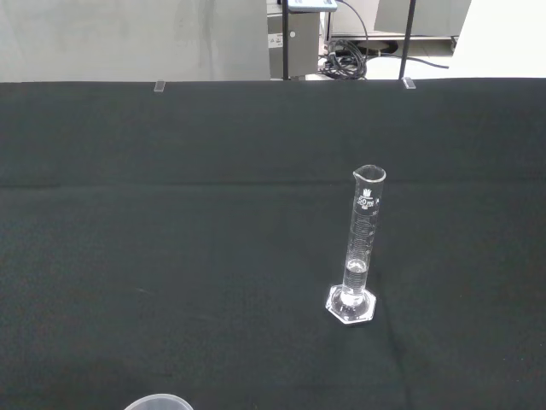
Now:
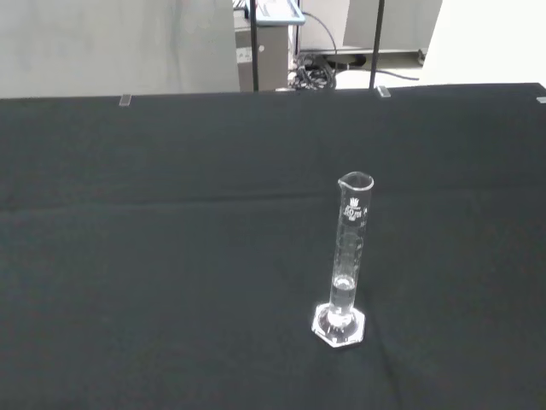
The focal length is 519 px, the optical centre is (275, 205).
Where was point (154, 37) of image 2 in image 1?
[188, 21]
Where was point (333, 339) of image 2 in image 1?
[345, 317]
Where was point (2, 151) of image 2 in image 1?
[47, 132]
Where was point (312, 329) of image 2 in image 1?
[326, 307]
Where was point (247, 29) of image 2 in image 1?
[279, 15]
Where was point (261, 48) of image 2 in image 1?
[292, 34]
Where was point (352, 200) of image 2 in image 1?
[365, 190]
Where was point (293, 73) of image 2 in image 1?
[324, 59]
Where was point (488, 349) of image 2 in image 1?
[490, 333]
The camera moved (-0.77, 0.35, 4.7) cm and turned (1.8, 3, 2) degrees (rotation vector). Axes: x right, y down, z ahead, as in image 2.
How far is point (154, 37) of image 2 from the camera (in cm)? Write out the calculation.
Match in image 1: (188, 21)
Lens distortion: small
Corrected for the turn = (188, 21) rotated by (-1.8, -3, -2) degrees = (155, 41)
Parallax in y = 41 − 37 = 4 px, too small to triangulate
Estimated depth ≈ 193.9 cm
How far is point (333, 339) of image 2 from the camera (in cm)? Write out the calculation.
Match in image 1: (345, 317)
Lens distortion: small
Corrected for the turn = (345, 317) rotated by (-1.8, -3, -2) degrees = (322, 331)
Parallax in x = 322 − 333 = -11 px
Pixels from centre = 322 − 275 = 47 px
Depth = (focal length × move right − pixels from centre × move ahead) ÷ parallax = (519 × (-0.77) − 47 × 4.7) ÷ (-11) = (-399.63 − 220.9) ÷ (-11) = -620.53 ÷ (-11) = 56.4 cm
